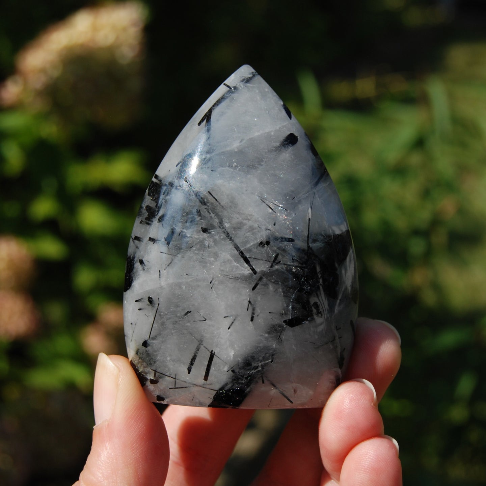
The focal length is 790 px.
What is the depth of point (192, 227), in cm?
16.2
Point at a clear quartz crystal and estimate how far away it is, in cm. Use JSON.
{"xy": [240, 262], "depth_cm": 16.0}
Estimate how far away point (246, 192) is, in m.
0.161
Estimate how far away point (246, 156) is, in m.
0.163
